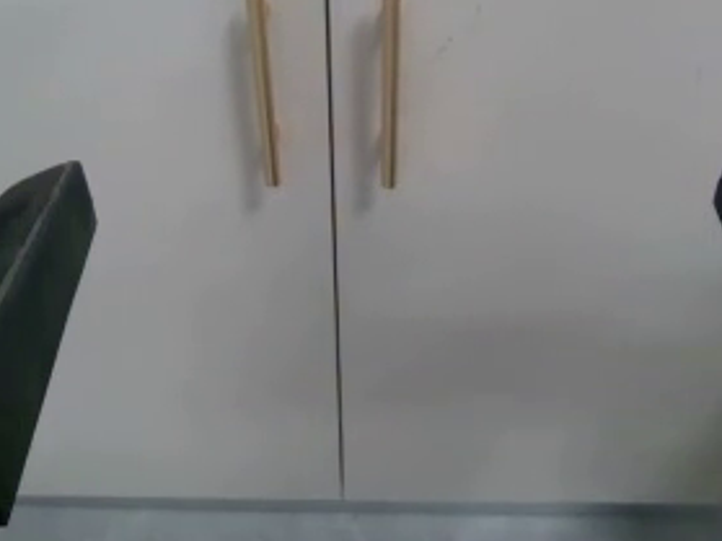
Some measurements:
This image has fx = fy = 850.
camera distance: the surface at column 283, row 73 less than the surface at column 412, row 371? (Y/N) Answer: Y
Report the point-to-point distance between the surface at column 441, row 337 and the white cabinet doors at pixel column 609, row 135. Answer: 8.5 in
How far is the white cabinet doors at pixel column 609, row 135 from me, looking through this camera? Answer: 21.0 in
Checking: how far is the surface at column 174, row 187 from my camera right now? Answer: 22.0 in
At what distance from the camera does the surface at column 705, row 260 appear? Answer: 24.1 in
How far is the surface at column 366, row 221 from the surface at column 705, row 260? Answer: 9.9 in
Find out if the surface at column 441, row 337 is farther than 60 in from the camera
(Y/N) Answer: N
